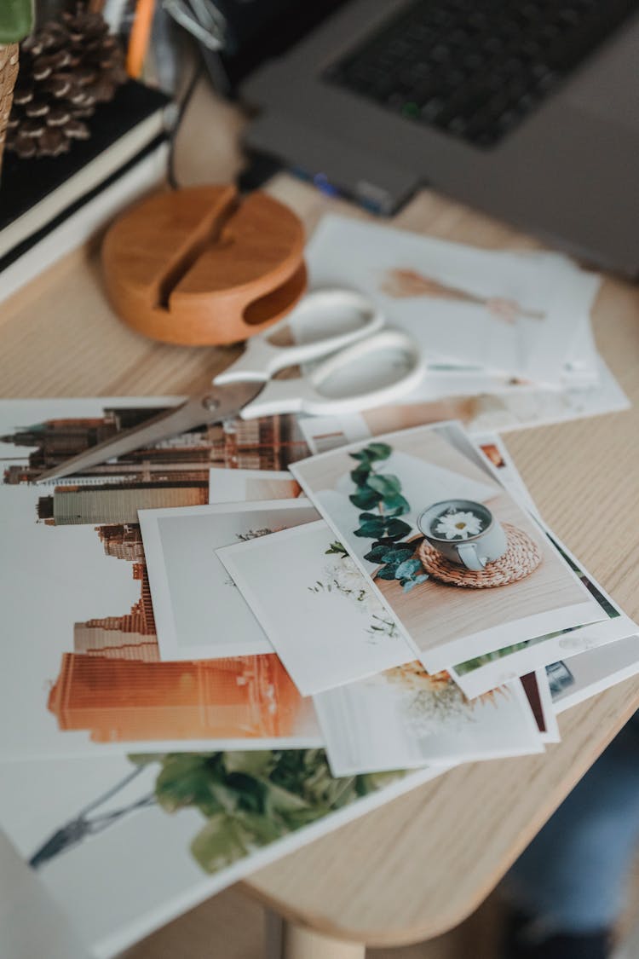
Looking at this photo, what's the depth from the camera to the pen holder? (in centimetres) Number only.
69.1

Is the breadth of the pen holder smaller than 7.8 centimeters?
Nope.

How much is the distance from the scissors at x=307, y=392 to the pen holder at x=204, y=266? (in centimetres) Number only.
8.1

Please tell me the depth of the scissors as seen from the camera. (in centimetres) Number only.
68.0

